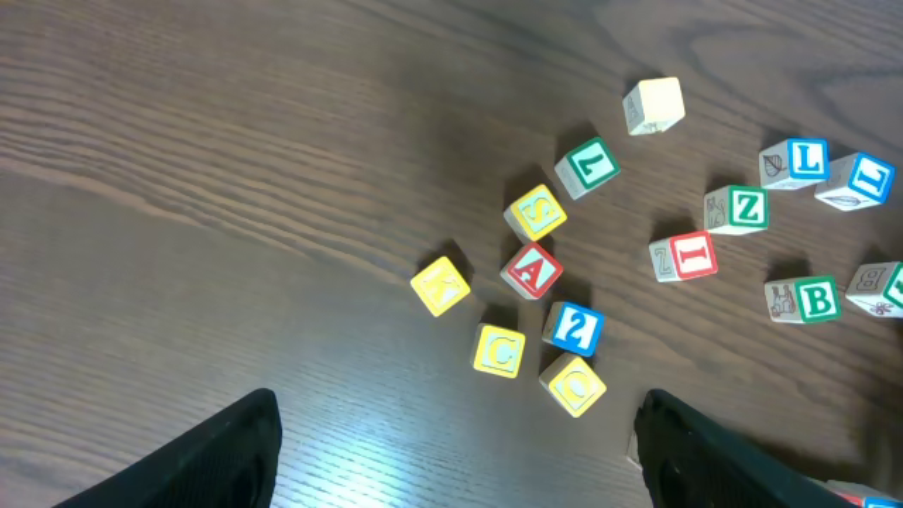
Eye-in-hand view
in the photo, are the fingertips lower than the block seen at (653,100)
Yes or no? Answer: Yes.
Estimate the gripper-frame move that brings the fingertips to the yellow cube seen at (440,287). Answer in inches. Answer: You'd move 0.3 in left, 3.2 in down and 7.7 in forward.
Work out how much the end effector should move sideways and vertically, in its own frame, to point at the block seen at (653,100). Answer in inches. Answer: Aligning the claw with the block seen at (653,100) in gripper coordinates takes 5.6 in right and 1.1 in up.
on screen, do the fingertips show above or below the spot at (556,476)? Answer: The fingertips appear above the spot at (556,476) in the image.
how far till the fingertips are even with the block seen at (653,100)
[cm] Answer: The block seen at (653,100): 27.1 cm.
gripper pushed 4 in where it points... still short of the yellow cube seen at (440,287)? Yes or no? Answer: Yes.
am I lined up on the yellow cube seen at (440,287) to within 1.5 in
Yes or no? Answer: No.
